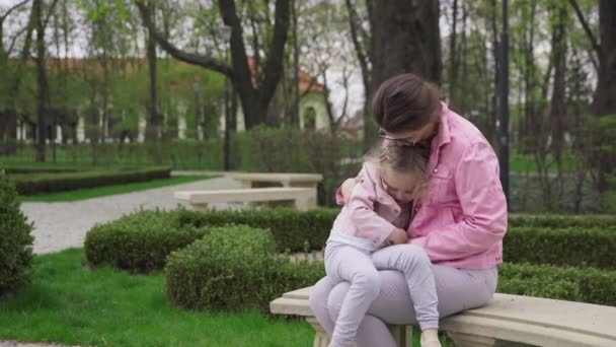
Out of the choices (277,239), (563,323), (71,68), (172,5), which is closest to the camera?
(563,323)

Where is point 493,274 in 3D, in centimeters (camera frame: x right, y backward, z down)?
(77, -335, 42)

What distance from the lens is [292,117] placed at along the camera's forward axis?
4522 centimetres

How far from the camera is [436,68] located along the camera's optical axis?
14.9 meters

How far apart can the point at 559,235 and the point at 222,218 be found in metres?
3.84

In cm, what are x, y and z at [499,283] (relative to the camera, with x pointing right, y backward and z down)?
(118, -500, 68)

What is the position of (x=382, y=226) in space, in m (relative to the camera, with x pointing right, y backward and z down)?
(0.30, -3.25, 0.21)

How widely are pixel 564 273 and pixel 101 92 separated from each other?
4443cm

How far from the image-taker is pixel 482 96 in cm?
4884

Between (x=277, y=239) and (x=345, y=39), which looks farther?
(x=345, y=39)

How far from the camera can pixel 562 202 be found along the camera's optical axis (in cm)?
1384

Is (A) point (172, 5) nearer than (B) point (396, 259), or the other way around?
(B) point (396, 259)

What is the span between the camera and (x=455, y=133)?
10.6 feet

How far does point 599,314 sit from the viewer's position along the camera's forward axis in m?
3.23

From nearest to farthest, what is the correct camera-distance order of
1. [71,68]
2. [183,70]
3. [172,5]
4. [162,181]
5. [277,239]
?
1. [277,239]
2. [162,181]
3. [172,5]
4. [71,68]
5. [183,70]

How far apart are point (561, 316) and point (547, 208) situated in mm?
11198

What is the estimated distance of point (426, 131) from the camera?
317 centimetres

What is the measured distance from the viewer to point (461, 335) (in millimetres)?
3215

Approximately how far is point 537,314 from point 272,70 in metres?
20.9

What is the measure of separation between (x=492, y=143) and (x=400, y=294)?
16263 millimetres

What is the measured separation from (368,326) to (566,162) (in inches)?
443

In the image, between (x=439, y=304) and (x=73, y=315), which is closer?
(x=439, y=304)

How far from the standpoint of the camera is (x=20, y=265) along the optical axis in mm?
6184
